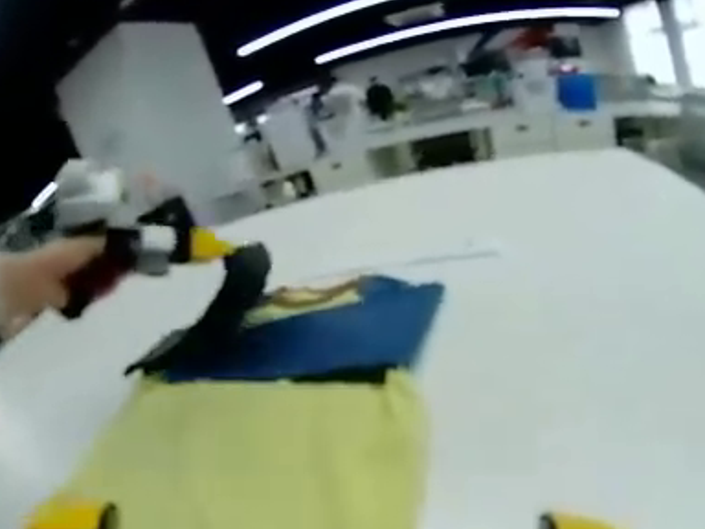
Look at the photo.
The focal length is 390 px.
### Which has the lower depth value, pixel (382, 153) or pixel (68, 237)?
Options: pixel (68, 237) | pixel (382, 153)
pixel (68, 237)

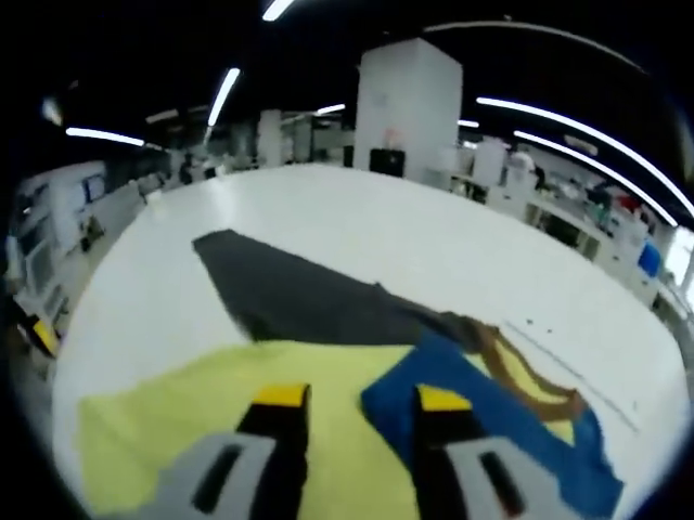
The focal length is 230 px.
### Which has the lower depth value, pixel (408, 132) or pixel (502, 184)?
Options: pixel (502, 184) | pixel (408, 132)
pixel (502, 184)

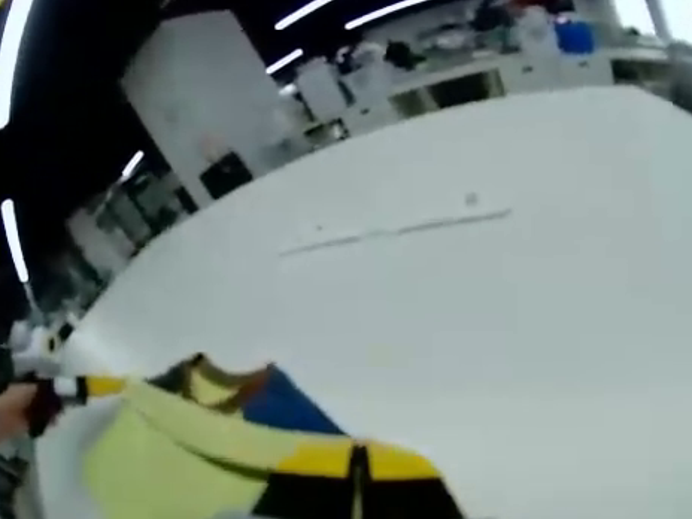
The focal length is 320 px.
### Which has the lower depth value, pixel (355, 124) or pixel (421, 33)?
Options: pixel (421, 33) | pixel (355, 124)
pixel (355, 124)

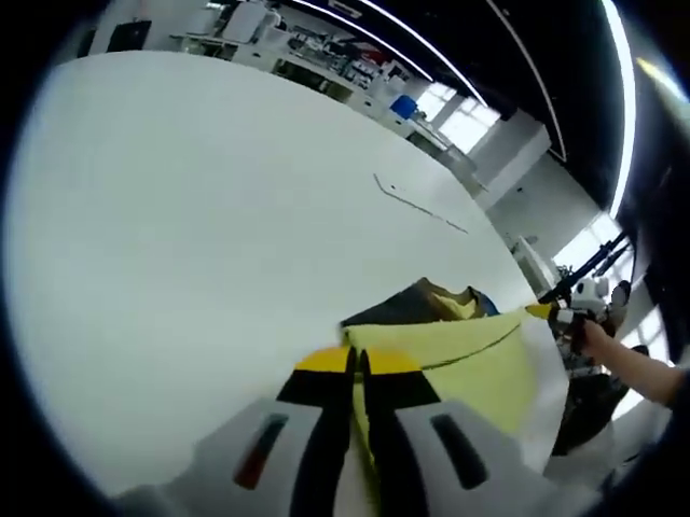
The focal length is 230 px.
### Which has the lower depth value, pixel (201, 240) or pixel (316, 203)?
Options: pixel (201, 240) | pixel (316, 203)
pixel (201, 240)

